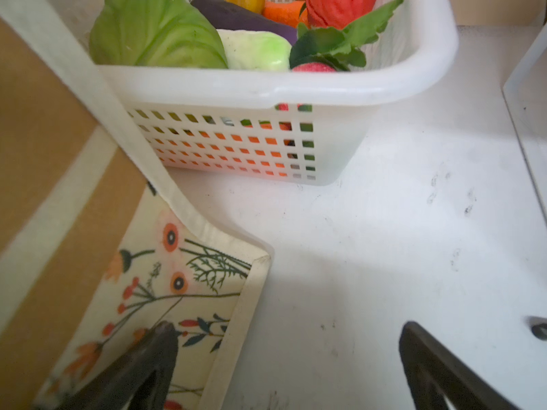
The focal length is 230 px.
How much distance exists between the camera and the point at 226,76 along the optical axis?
9.2cm

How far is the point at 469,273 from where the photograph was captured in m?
0.136

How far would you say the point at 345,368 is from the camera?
124 millimetres

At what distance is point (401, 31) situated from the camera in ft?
0.342

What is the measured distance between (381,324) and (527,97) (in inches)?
9.97

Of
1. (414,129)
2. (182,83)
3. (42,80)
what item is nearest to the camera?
(42,80)

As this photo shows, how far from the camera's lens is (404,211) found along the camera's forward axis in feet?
0.536

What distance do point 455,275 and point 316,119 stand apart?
0.129 m

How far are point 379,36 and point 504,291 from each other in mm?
164

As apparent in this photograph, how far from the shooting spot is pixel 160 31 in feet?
0.536

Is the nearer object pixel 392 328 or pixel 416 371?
pixel 416 371

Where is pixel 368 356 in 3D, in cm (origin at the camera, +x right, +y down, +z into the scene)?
(5.3, 7.9, 12.4)

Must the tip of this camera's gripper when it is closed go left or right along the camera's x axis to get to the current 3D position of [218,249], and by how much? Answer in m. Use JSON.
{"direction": "left", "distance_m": 0.039}

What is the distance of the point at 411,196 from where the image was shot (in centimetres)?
16.9

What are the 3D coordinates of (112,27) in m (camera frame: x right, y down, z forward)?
(-0.110, -0.114, 0.166)

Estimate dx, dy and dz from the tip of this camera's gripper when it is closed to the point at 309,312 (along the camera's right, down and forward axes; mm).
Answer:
(17, 11, 46)

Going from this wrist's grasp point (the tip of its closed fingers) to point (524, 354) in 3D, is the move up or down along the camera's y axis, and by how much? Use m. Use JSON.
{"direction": "down", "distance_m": 0.024}

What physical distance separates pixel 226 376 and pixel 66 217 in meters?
0.107

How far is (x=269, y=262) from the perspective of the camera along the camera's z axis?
0.516 feet

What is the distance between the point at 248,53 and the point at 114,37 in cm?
9.9

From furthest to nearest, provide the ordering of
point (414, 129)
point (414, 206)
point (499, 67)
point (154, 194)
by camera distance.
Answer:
point (499, 67) → point (414, 129) → point (414, 206) → point (154, 194)

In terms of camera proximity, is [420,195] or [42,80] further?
[420,195]

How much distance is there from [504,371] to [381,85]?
149 mm

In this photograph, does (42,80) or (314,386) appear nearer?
(42,80)

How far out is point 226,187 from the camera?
199 millimetres

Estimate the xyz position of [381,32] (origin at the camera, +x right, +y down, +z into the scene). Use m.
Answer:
(0.065, -0.098, 0.134)

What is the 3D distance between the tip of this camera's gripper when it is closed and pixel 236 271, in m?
0.061
